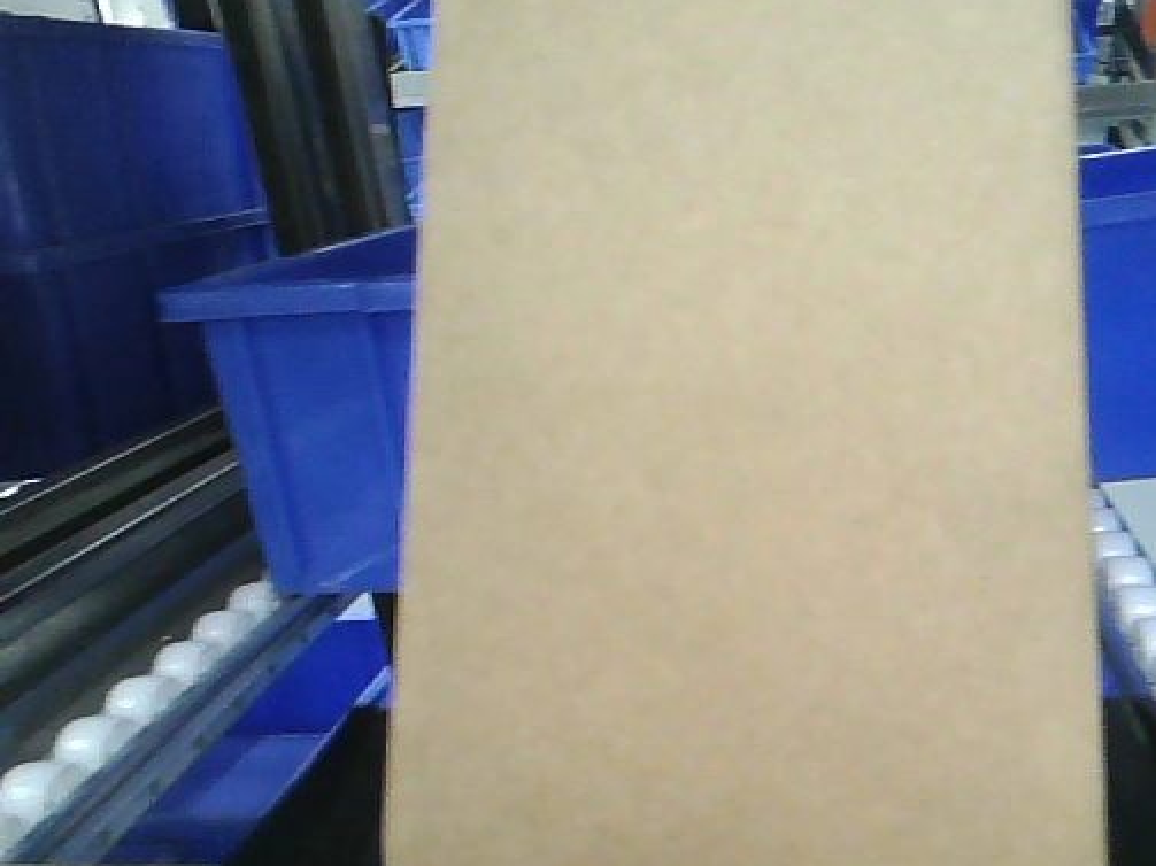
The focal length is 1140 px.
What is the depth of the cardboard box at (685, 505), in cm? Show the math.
Physical size ≈ 4.7 cm
Endpoints: (407, 505), (1088, 505)
Size in pixels = 1088 - 407 = 681 px
Distance = focal length × physical size / size in pixels = 1140 × 4.7 / 681 = 7.9 cm
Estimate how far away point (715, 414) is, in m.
0.079
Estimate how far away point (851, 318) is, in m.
0.079
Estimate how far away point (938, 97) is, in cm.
8.0
